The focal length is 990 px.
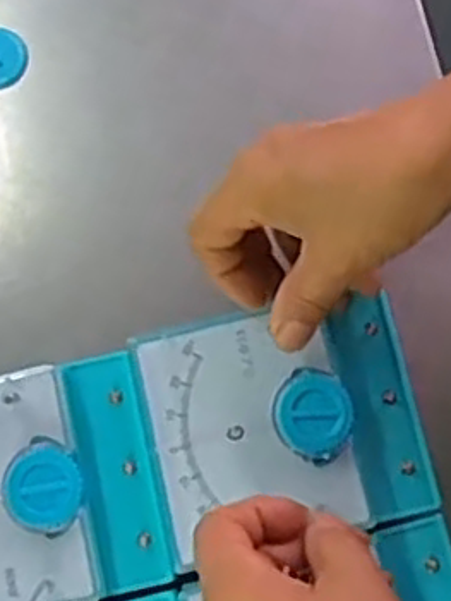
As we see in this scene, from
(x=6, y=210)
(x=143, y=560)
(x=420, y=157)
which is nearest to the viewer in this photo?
(x=420, y=157)

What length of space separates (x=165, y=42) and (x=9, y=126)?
88mm

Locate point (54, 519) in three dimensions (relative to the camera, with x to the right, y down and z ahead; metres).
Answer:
(-0.070, 0.088, 0.413)

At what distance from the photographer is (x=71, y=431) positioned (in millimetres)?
427

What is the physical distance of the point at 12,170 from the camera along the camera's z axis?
0.481 meters

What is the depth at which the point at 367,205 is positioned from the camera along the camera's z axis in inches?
14.10

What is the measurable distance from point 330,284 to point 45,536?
159 mm

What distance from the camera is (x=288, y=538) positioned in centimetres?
39.0

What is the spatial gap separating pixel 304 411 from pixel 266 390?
0.020m

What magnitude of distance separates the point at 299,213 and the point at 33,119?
0.575 ft

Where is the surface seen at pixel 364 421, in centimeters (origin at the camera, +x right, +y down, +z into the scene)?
(5.9, 5.1, 43.0)

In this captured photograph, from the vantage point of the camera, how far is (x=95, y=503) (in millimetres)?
426

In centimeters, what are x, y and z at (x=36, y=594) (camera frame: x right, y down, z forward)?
(-7.7, 11.8, 41.4)

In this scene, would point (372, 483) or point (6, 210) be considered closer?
point (372, 483)

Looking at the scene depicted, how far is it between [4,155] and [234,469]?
190 millimetres

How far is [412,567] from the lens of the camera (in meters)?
0.423

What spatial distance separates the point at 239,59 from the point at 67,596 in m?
0.260

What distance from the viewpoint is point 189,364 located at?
428 millimetres

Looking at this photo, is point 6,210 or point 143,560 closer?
point 143,560

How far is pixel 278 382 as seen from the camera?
42.4 cm

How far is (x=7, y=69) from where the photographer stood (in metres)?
0.480

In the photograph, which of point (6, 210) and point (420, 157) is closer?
point (420, 157)

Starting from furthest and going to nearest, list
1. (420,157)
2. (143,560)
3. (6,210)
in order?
(6,210) → (143,560) → (420,157)
